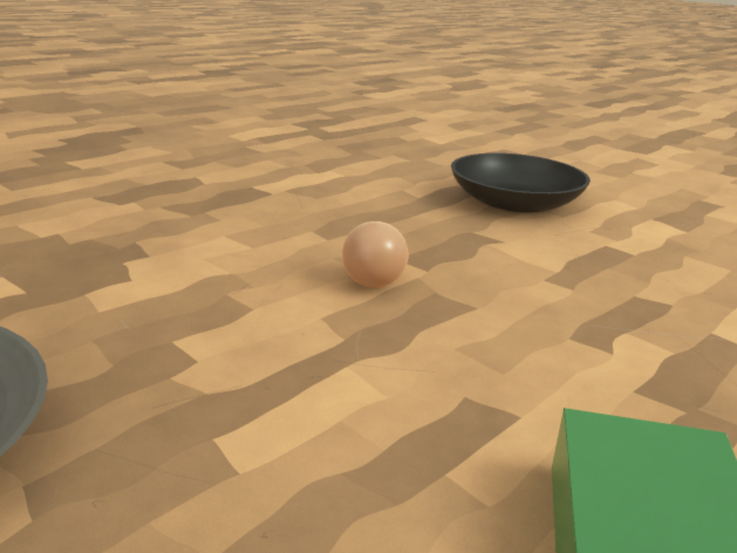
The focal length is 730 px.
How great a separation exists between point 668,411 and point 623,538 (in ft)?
0.43

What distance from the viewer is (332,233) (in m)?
0.52

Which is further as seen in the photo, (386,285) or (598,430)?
(386,285)

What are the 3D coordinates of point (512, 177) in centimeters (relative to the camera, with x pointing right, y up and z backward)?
(12.6, 8.6, -63.3)

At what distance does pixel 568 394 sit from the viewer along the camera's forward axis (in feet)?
1.13

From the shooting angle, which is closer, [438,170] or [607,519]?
[607,519]

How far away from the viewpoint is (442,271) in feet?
1.53

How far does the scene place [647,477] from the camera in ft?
0.81

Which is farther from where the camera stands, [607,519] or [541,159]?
[541,159]

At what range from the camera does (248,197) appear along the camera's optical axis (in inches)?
22.67

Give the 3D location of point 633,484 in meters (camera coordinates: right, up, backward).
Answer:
(0.089, -0.070, -0.242)

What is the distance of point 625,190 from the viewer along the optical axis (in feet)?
2.13

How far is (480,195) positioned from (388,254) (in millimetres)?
171

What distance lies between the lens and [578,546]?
0.708 feet

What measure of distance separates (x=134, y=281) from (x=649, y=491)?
30.6cm

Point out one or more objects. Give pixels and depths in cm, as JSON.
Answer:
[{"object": "bowl", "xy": [519, 178], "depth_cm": 63.2}, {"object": "ball", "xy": [375, 254], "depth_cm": 41.4}]

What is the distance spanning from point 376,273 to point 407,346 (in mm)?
58

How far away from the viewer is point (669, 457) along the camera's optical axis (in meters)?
0.26
